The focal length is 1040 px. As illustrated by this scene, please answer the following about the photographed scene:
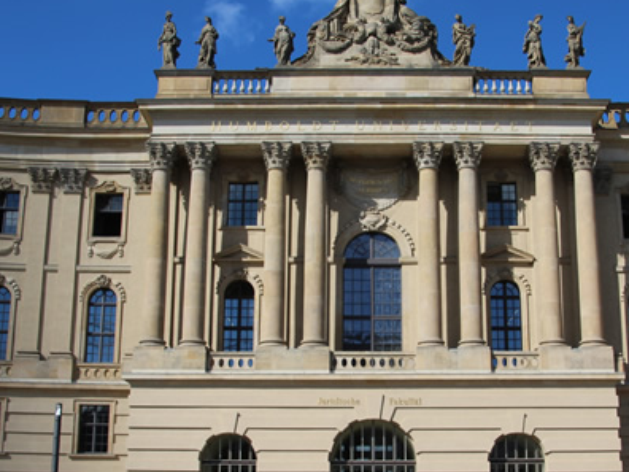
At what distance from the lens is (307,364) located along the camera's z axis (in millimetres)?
39624

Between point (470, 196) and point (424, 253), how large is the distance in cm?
307

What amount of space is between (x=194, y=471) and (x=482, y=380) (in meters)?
11.3

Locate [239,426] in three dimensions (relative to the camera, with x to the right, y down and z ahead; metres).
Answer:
(-2.85, 7.20, 39.00)

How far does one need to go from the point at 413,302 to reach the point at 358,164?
647 cm

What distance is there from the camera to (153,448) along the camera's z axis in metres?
38.9

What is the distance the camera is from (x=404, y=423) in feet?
127

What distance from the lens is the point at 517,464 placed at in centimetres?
3864

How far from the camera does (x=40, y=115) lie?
46582 millimetres

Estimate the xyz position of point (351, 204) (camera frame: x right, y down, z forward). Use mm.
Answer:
(1584, -1338, 43863)

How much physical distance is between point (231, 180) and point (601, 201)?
16019mm

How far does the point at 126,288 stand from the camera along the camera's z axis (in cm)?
4467

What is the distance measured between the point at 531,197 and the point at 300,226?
9851mm

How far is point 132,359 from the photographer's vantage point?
40.2 meters

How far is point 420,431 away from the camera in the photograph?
38.6m

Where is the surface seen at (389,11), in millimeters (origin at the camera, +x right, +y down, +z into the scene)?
(3273, -9676, 45118)

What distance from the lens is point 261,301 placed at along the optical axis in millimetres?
42960

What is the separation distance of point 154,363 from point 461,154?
1489 cm
